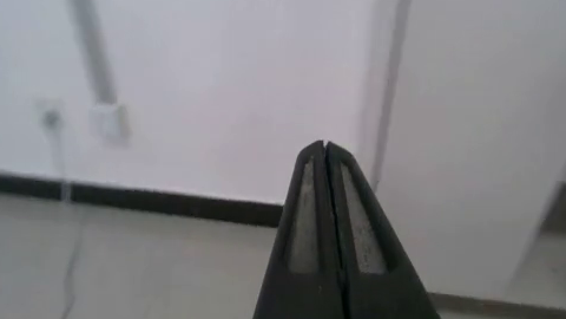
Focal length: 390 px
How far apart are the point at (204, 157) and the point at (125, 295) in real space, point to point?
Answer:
My estimate is 37.7 cm.
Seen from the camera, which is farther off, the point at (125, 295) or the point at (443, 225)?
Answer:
The point at (125, 295) is the farther one.
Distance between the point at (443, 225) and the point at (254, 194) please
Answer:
Straight line: 52.1 cm.
